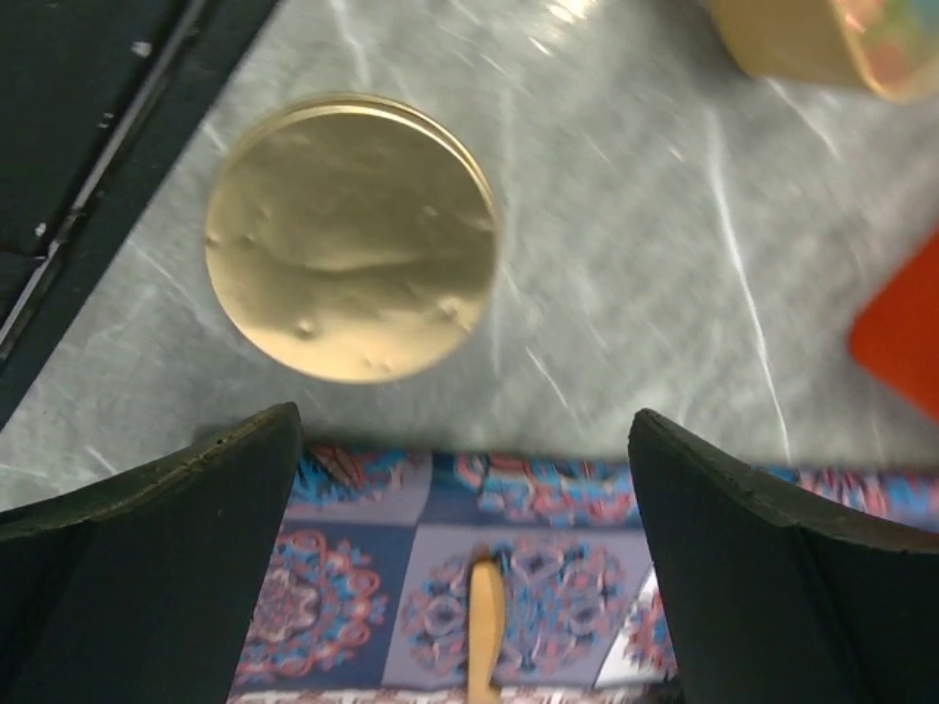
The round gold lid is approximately 8.2 cm in width.
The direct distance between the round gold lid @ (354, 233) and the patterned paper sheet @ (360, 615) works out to 17.7 cm.
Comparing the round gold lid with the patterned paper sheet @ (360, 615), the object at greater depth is the patterned paper sheet.
